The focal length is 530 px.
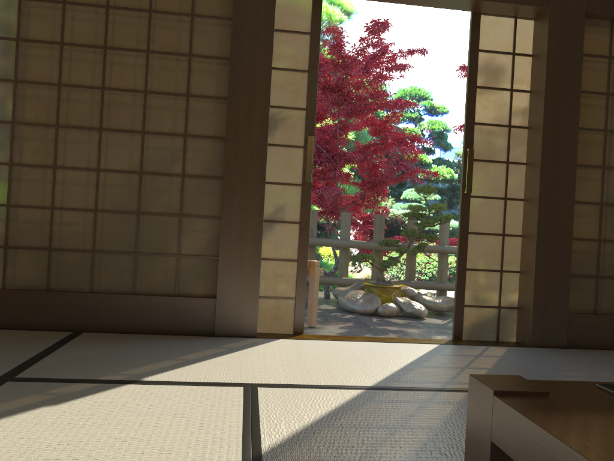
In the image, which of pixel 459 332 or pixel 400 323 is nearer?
pixel 459 332

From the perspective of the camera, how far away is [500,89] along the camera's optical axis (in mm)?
3653

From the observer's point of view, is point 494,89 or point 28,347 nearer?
point 28,347

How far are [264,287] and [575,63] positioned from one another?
8.29 ft

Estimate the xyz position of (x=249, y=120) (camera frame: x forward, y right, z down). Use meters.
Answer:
(3.27, -0.35, -0.67)

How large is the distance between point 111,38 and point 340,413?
262 centimetres

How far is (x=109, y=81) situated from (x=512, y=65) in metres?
2.67

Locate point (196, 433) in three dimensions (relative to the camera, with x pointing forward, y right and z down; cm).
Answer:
(172, -36, 65)

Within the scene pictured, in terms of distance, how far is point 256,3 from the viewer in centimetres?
327

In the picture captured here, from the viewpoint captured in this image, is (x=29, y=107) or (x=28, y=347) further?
(x=29, y=107)

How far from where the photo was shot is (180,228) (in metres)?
3.31

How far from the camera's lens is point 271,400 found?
2091 millimetres

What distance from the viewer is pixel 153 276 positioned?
3302 millimetres

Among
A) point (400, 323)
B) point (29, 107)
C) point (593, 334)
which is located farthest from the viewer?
point (400, 323)

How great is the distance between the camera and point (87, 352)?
268 centimetres

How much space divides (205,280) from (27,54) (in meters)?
1.73

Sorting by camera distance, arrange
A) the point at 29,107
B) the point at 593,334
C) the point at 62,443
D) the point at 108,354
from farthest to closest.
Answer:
the point at 593,334 > the point at 29,107 > the point at 108,354 > the point at 62,443

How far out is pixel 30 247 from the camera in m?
3.21

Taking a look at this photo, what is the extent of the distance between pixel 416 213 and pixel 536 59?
7.24 ft

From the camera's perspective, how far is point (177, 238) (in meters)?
3.32

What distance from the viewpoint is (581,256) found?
11.9ft

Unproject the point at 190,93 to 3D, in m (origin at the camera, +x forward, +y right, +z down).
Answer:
(3.32, -0.72, -0.86)

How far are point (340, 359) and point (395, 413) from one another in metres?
0.81
